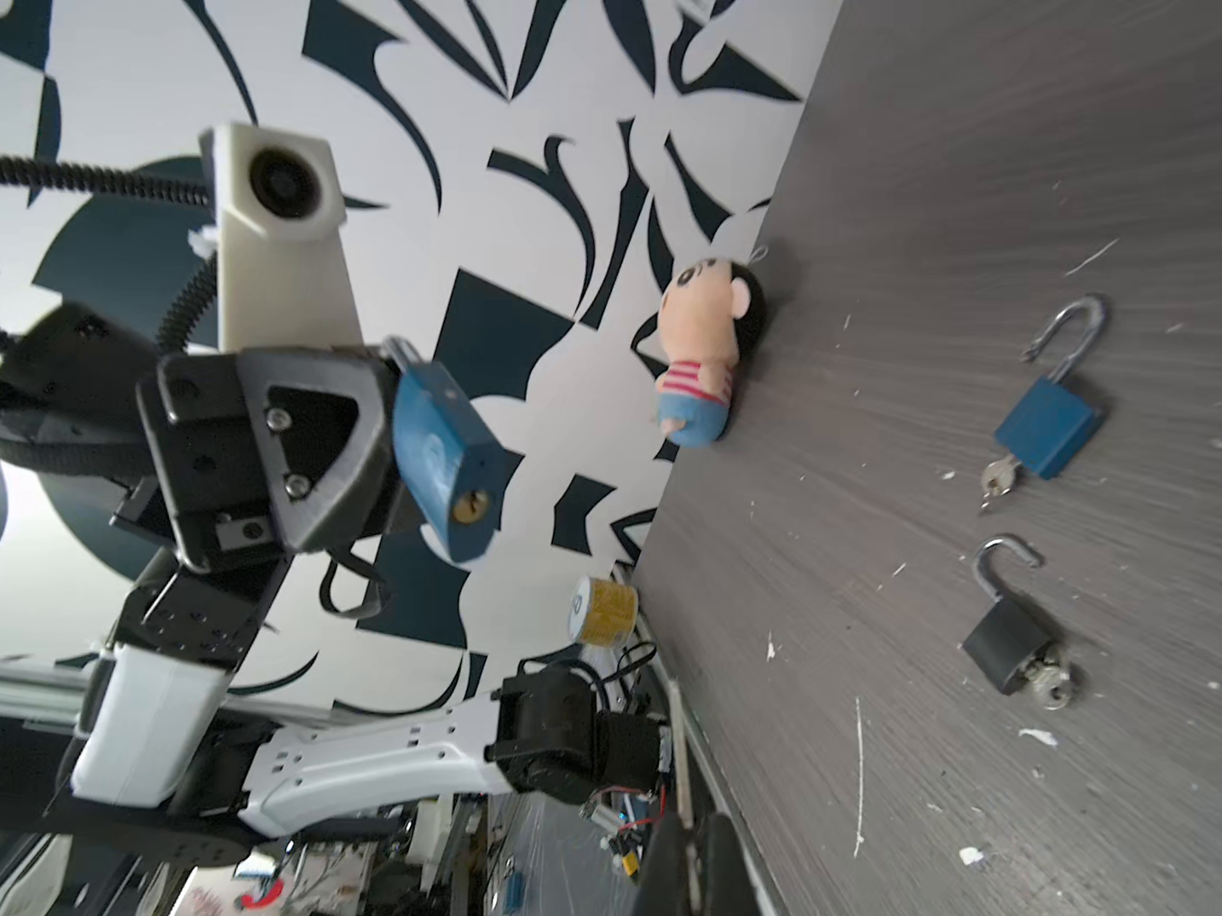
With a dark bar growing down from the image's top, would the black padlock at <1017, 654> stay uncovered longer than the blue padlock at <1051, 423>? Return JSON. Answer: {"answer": "yes"}
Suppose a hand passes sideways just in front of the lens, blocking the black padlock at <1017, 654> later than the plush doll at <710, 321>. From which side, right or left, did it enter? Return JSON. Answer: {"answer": "left"}
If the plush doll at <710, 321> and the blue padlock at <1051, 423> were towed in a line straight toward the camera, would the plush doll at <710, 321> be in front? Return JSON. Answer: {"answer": "no"}
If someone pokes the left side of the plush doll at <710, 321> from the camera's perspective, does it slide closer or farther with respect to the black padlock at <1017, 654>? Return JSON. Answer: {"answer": "closer"}
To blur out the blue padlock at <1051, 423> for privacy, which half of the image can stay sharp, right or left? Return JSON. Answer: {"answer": "left"}
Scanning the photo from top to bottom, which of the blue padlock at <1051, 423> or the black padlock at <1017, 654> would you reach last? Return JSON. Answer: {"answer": "the black padlock"}
